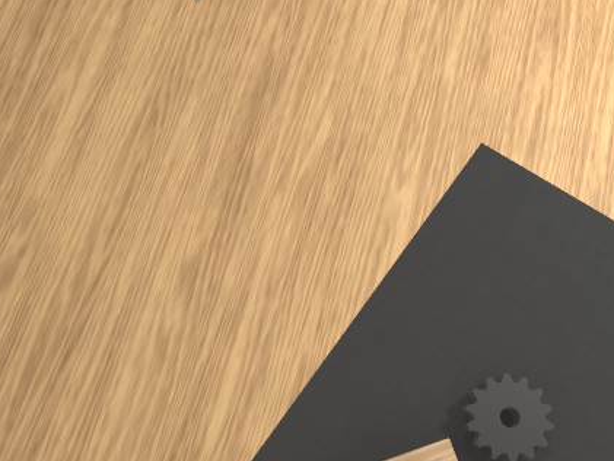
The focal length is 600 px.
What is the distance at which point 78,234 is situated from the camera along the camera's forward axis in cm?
47.6

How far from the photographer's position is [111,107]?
51.4cm

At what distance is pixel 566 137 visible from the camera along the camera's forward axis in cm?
46.6

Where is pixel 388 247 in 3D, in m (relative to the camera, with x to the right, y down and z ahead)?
(0.061, 0.013, 0.448)

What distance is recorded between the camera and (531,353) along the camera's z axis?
0.409 m

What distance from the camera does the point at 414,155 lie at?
473 mm

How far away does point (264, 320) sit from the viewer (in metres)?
0.437

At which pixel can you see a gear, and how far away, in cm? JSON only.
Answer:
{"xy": [522, 412], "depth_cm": 38.1}

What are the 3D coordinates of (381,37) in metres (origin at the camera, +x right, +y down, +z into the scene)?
(0.063, -0.160, 0.515)

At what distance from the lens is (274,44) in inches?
20.54

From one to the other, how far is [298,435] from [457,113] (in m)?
0.276

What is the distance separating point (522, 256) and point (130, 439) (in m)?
0.308

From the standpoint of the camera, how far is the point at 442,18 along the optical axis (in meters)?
0.516
